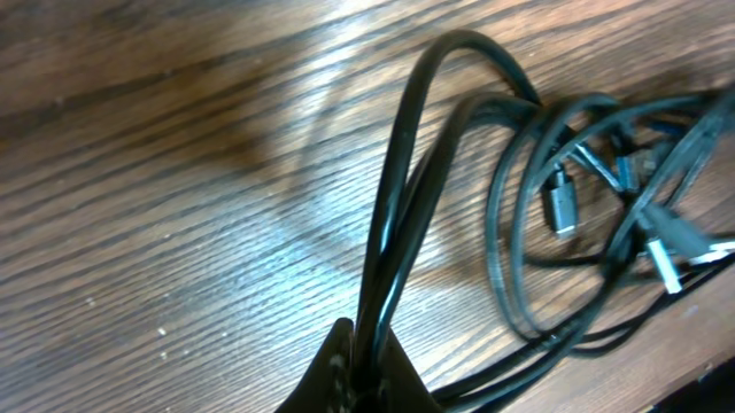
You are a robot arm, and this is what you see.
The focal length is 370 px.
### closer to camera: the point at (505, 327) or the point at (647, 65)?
The point at (647, 65)

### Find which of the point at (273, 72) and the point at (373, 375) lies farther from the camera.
The point at (273, 72)

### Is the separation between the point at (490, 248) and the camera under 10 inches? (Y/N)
Y

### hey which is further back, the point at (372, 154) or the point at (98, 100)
The point at (372, 154)

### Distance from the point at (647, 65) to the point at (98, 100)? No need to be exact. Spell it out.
Seven inches

